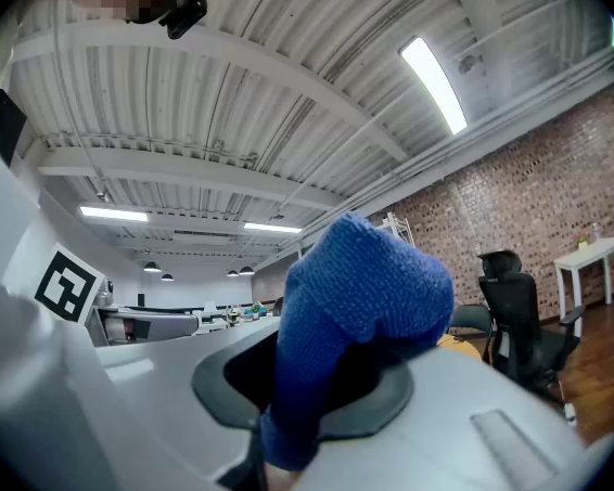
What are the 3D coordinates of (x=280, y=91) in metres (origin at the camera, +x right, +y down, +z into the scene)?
(-0.255, -1.456, 1.176)

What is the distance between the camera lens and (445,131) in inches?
63.53

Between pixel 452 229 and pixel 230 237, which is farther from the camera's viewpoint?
pixel 230 237

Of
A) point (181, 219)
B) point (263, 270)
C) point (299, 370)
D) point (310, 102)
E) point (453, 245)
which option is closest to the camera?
point (299, 370)

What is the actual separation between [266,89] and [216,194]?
6.370 feet

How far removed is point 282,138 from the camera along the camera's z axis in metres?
1.74

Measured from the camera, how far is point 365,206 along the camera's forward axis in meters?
2.99

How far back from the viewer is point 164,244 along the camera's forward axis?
379.1cm

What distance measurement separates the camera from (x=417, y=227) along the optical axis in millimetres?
2237

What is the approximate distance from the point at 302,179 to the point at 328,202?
66.3 centimetres

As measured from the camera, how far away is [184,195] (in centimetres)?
238.6

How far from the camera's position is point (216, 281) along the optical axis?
4.41m

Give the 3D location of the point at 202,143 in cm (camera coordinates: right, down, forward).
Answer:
(-126.0, -120.9, 155.7)

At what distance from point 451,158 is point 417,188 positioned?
68.4 centimetres

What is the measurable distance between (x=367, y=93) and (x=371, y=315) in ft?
6.76

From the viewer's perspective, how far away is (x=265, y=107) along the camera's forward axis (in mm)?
1322

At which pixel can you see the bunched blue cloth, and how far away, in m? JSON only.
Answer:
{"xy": [361, 300], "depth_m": 0.063}

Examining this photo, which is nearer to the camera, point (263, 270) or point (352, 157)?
point (352, 157)
